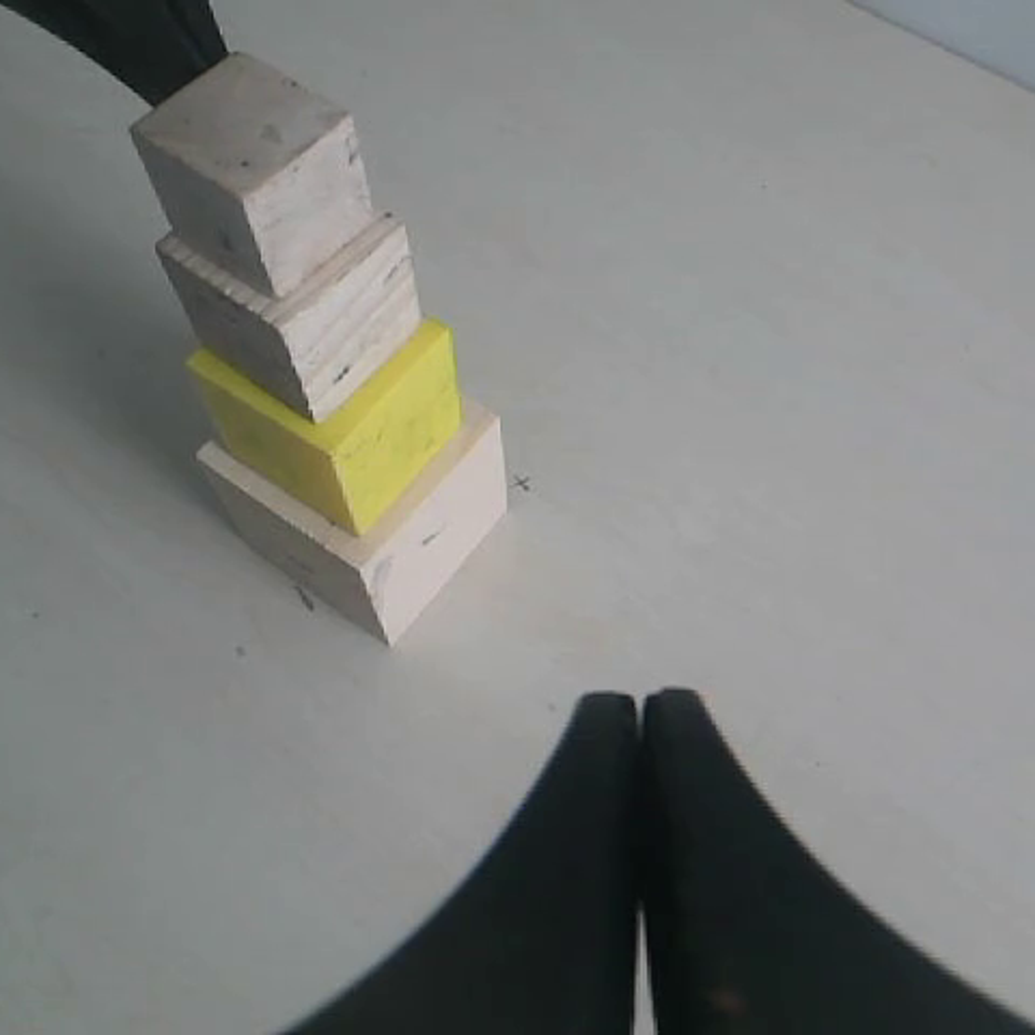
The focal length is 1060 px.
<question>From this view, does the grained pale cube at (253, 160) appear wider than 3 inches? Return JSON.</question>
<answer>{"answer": false}</answer>
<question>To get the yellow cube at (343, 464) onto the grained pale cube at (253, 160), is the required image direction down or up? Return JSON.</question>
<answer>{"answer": "up"}</answer>
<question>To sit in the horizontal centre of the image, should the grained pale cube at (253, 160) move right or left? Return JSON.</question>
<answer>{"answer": "right"}</answer>
